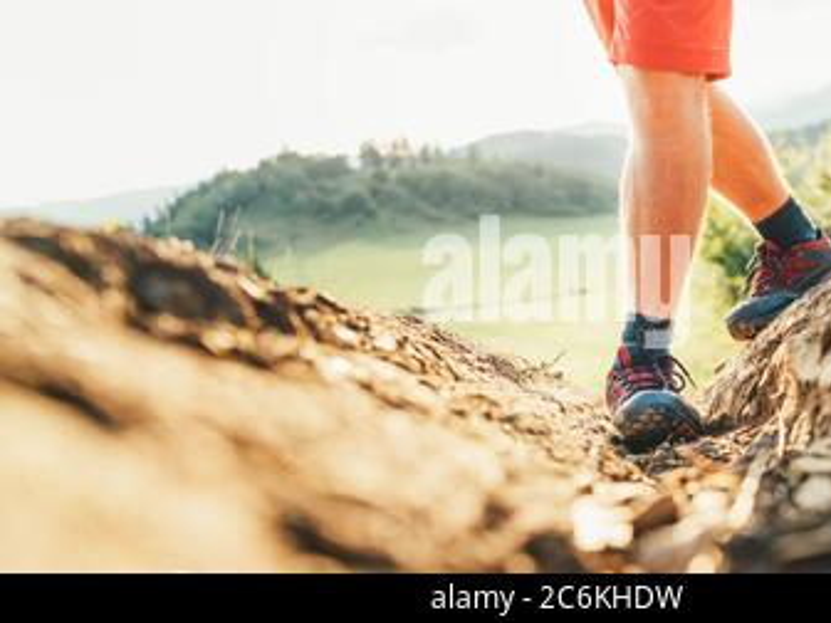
[request] Let me check the distance from pixel (233, 498) to the hiking boot at (782, 283).
1. 124 cm
2. 63 cm
3. 244 cm
[reply] 1
[request] Find the distance between the hiking boot at (782, 283) and the camera.
1. 244 cm
2. 126 cm
[reply] 1
[request] Quick check: how far is pixel (221, 508) from pixel (305, 530)?
1. 13 cm
2. 7 cm
[reply] 2
[request] Is the camera closer to pixel (305, 530) than to pixel (767, 203)?
1. Yes
2. No
[reply] 1
[request] Less than 80 cm from the camera: is that where pixel (233, 498) is?
1. No
2. Yes
[reply] 1
[request] Quick one: depth of pixel (221, 508)?
1. 34 cm
2. 68 cm
3. 136 cm
4. 17 cm
[reply] 3
